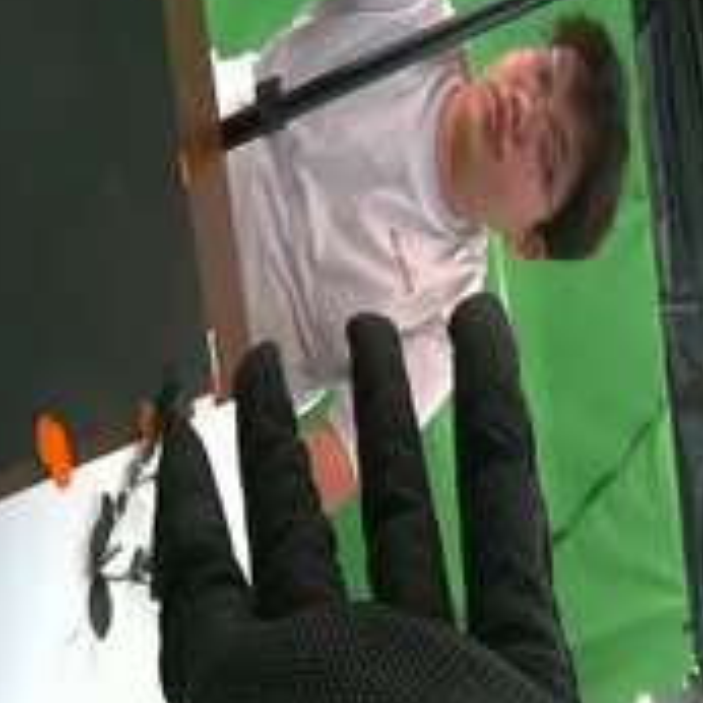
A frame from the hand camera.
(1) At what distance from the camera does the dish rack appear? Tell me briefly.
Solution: I can't tell, because I don't see any dish rack.
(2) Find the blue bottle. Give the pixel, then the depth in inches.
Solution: I don't see any blue bottle in this image.
